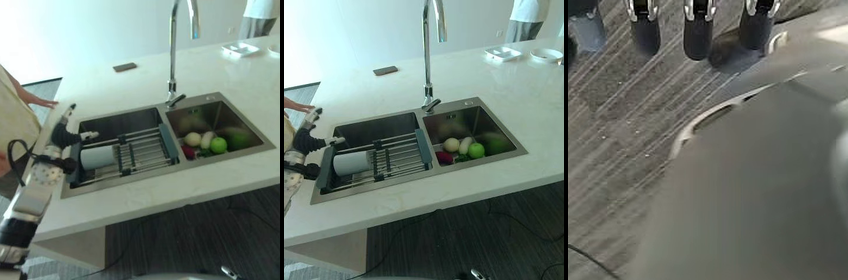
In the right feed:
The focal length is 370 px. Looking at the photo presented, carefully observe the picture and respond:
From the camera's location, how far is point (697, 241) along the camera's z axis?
0.435ft

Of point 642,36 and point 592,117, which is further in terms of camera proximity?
point 592,117

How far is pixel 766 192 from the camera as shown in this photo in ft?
0.47

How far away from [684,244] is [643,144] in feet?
1.70

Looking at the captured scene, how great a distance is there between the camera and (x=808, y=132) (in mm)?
166

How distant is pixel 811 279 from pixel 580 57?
578 mm

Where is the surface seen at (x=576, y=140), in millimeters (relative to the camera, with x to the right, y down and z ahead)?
(-233, 1, 647)

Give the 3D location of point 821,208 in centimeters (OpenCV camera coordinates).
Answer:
(3.5, 2.1, 12.5)

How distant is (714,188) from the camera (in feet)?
0.51

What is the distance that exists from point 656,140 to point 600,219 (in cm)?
19.5

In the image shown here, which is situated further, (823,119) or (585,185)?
(585,185)

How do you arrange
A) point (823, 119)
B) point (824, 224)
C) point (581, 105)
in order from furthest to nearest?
point (581, 105), point (823, 119), point (824, 224)

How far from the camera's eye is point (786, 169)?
149 mm

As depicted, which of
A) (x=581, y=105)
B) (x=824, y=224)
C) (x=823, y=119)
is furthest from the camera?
(x=581, y=105)

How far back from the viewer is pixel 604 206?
2.255 ft

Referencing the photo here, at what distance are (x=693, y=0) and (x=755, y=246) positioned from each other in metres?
0.12

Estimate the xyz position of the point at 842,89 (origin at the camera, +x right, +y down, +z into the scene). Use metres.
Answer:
(0.069, -0.026, 0.202)

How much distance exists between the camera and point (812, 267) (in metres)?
0.11

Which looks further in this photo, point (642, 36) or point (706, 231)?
point (642, 36)

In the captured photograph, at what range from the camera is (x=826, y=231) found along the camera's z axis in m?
0.12

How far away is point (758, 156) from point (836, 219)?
0.05m

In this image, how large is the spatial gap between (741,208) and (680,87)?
488 mm

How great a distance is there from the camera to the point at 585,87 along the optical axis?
24.19 inches
